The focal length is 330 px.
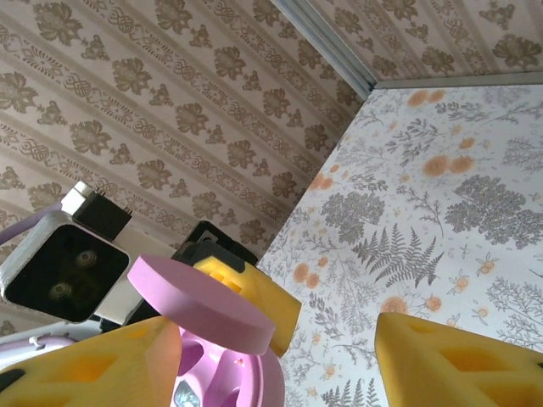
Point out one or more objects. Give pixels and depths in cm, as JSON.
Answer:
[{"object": "lid", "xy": [212, 305], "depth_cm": 9.1}]

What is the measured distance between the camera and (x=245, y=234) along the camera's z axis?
0.82 meters

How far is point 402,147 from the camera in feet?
1.99

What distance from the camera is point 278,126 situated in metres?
0.78

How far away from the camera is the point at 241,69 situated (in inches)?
27.86

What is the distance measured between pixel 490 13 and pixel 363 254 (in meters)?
0.40

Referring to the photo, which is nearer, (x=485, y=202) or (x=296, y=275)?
(x=485, y=202)

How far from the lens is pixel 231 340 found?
0.09 meters

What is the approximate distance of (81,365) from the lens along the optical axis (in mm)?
70

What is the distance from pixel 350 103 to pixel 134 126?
1.700ft

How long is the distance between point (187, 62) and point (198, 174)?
231 mm

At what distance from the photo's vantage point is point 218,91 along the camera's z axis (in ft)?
2.30

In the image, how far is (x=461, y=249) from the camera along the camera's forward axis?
43.1cm

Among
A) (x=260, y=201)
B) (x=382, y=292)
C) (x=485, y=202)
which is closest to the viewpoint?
(x=485, y=202)

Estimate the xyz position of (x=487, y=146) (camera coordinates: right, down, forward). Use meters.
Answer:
(0.311, -0.083, 0.478)

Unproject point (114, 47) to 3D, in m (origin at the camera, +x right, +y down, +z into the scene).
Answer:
(-0.293, -0.286, 0.604)

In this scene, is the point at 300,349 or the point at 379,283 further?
the point at 300,349

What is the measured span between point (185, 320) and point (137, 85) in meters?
0.65
